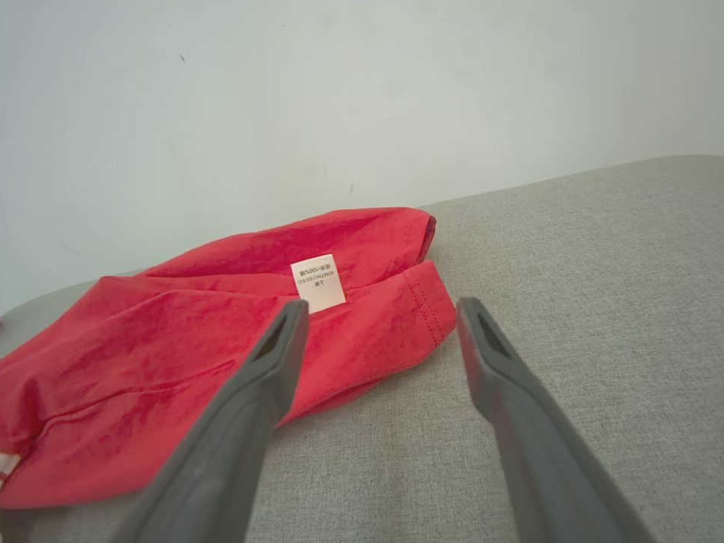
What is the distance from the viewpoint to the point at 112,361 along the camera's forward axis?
241 millimetres

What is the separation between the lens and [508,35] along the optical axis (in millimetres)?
517

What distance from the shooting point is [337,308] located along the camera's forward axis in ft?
0.790

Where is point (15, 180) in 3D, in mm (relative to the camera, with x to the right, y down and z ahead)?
(-629, -165, 722)

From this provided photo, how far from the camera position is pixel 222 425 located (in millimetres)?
69

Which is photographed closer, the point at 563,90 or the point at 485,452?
the point at 485,452

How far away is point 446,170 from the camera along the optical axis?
61.1 cm

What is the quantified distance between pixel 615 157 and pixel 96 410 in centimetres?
70.6

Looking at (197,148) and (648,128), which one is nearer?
(648,128)

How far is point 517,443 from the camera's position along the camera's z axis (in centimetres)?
6.4

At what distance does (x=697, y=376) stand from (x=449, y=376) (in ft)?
0.414

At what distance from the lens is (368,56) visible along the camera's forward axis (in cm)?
55.6

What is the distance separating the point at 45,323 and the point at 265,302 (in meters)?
0.339

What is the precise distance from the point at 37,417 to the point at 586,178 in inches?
20.39

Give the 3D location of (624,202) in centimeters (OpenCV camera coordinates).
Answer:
(24.3, -6.5, 32.3)

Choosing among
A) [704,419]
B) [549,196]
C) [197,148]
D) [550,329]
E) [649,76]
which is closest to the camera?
[704,419]

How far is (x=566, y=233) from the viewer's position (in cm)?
30.0

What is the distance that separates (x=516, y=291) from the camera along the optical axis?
252 mm

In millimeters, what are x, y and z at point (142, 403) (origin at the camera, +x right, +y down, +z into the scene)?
(-133, 80, 230)

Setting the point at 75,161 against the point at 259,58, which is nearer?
the point at 259,58

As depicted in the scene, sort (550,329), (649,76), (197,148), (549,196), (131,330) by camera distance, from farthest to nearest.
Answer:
(197,148), (649,76), (549,196), (131,330), (550,329)

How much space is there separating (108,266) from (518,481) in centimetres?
90.1

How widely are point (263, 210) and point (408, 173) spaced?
0.265m
